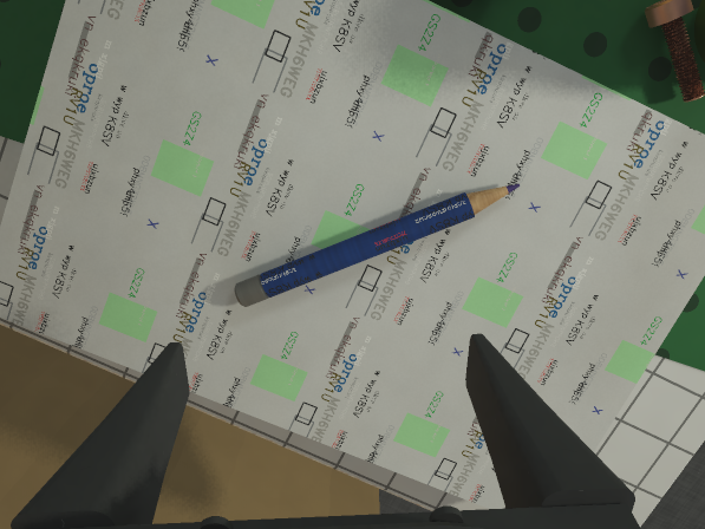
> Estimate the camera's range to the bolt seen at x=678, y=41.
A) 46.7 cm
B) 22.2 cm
B
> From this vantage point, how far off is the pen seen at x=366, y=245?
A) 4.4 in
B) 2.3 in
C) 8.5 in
C
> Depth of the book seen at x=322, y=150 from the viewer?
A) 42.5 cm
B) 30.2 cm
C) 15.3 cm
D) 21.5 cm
D
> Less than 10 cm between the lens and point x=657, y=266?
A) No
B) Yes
A
